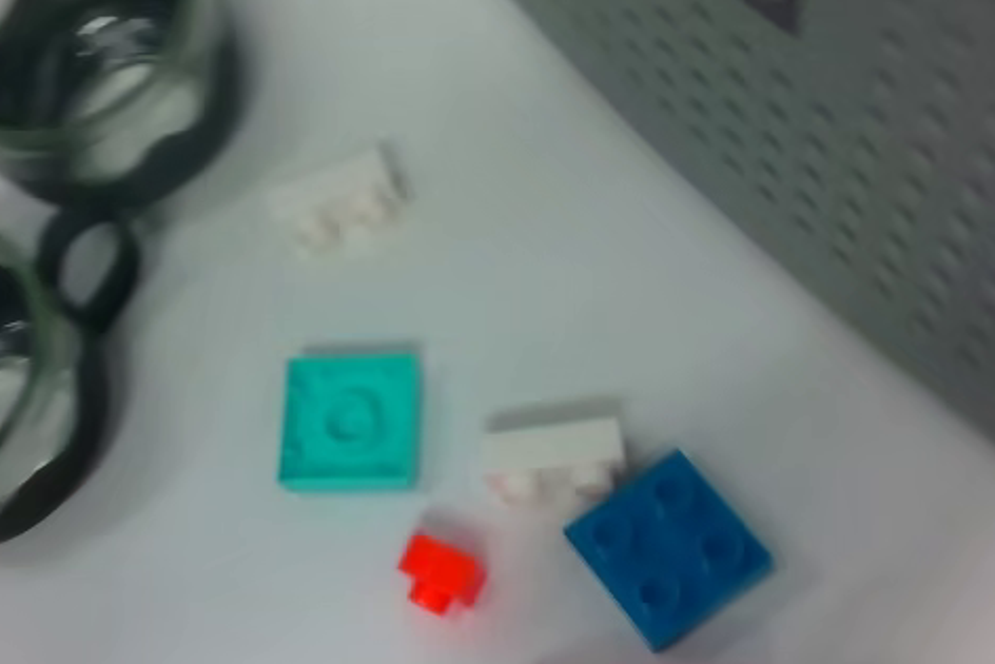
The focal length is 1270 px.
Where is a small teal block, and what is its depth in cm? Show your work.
Pixel: (350, 414)
Endpoints: (285, 422), (418, 422)
Size in the image = 418 - 285 = 133 px
True size ≈ 3.3 cm
Depth = focal length * true size / size in the image = 1270 * 3.3 / 133 = 31.5 cm
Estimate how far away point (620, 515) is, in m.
0.282
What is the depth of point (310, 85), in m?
0.359
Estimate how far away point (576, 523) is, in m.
0.285
